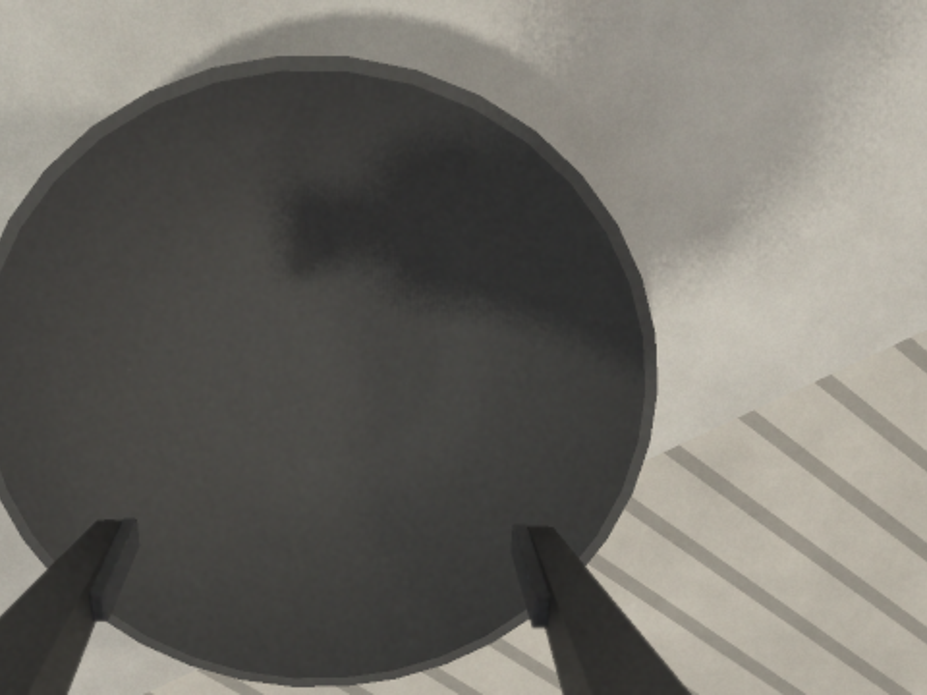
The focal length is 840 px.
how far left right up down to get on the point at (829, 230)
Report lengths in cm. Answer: Correction is 13.7 cm right and 2.4 cm up.
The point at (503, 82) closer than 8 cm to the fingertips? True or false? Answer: false
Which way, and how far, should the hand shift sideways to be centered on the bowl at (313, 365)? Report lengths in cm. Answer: 0.8 cm left, more or less.
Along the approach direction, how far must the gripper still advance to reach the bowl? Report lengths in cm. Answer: I'd say 10.5 cm.
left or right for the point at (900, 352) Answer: It's right for the point at (900, 352).
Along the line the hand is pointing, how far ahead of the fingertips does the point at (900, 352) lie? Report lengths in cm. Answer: Something like 11.5 cm.
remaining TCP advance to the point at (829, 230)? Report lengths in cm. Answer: That'd be 11.3 cm.
